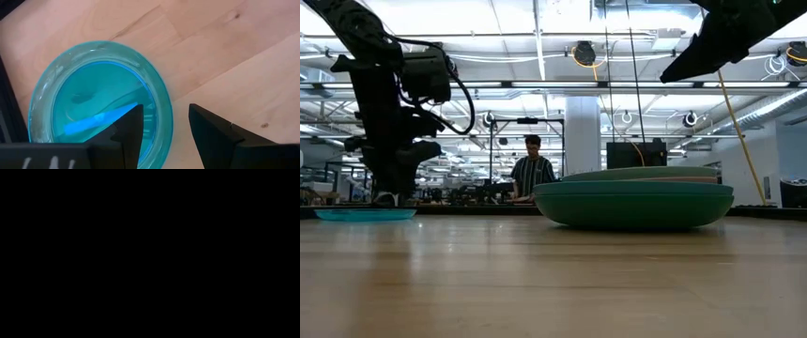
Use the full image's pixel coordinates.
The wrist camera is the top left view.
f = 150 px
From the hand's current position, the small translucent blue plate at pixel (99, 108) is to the left.
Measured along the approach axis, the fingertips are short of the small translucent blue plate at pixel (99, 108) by 1.9 inches.
